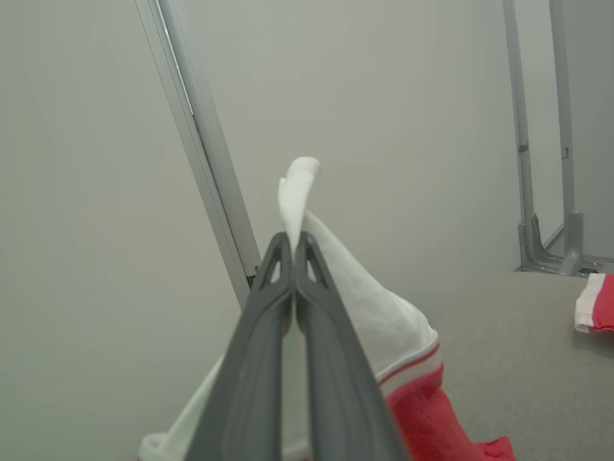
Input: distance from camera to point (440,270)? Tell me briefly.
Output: Approximately 89.2cm.
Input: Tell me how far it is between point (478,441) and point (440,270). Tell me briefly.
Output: Approximately 60.5cm.
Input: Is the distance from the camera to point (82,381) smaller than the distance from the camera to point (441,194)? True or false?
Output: true
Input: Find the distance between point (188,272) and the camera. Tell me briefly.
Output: Somewhere near 52.6cm.
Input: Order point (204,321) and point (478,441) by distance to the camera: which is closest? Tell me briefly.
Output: Point (478,441), it seems.
